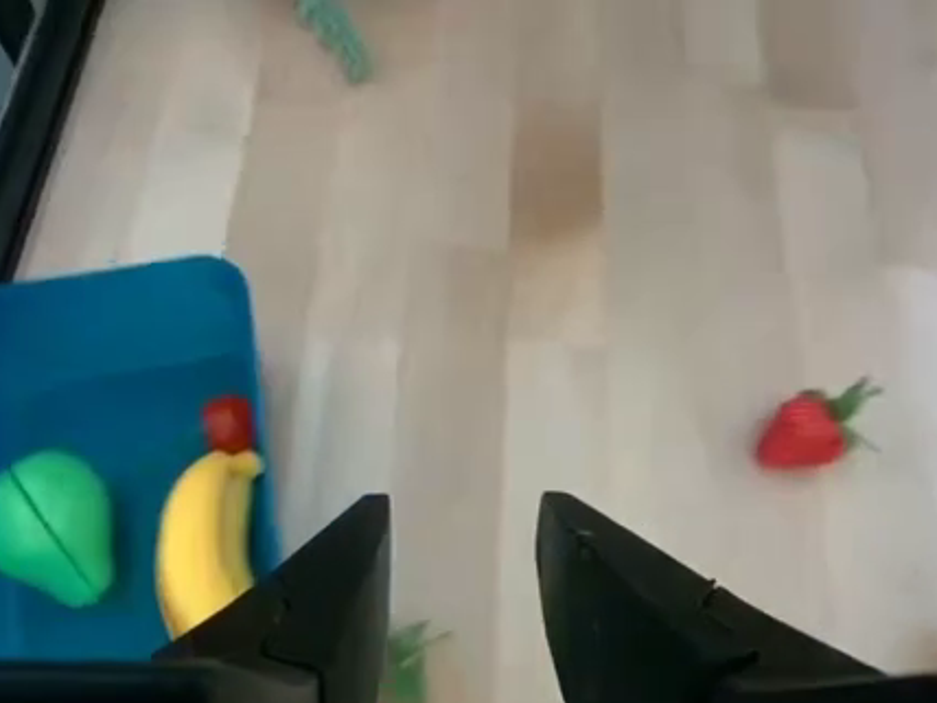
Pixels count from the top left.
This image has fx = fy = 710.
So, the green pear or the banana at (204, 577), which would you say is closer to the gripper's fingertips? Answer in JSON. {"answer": "banana"}
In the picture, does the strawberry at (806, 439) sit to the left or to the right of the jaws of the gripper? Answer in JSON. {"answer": "right"}
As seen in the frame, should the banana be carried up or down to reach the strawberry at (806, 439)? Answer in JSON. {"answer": "up"}
